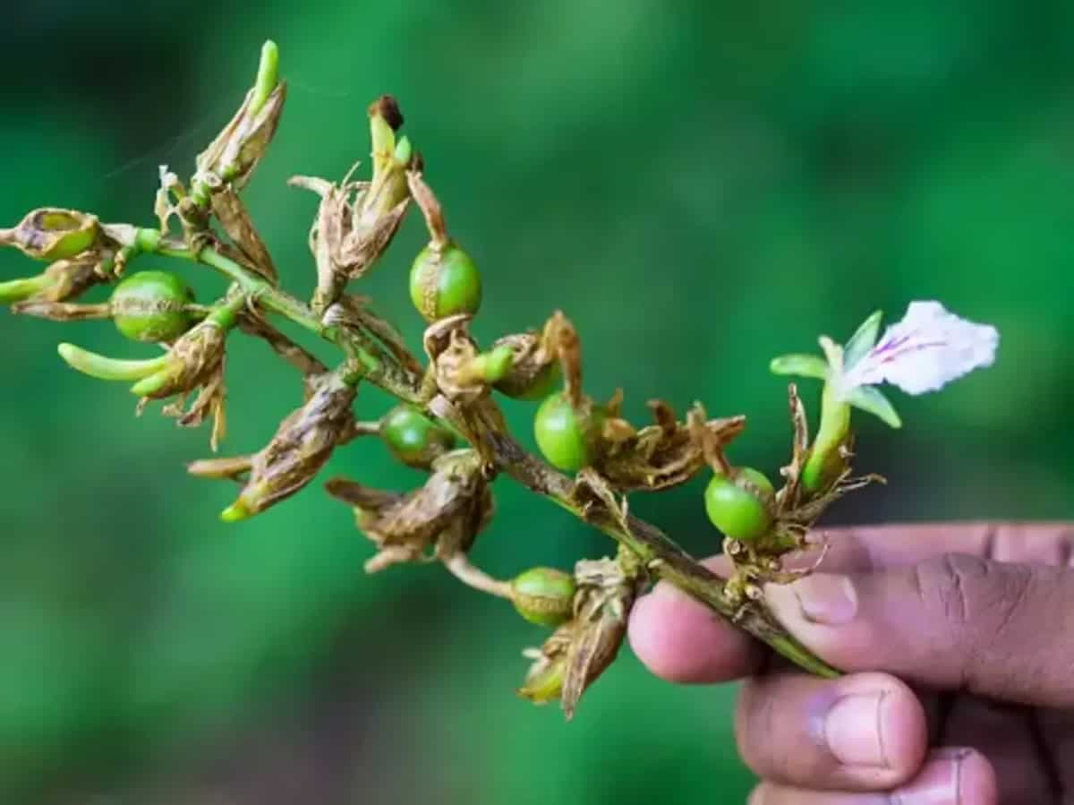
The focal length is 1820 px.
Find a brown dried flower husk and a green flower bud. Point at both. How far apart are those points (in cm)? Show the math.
Brown dried flower husk: pixel (424, 513), depth ~ 26.0 cm
Green flower bud: pixel (242, 133), depth ~ 23.9 cm
Gap in the image plane ~ 5.6 cm
Depth gap = 26.0 - 23.9 = 2.1 cm
Straight-line distance = sqrt(gap in the image plane**2 + depth gap**2) = sqrt(5.6**2 + 2.1**2) = 6.0 cm
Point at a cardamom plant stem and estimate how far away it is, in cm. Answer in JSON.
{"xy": [517, 460], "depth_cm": 24.8}
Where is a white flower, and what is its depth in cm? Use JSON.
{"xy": [898, 358], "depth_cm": 24.4}
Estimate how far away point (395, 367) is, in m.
0.242
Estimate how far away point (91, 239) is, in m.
0.237
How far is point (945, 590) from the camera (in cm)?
29.2
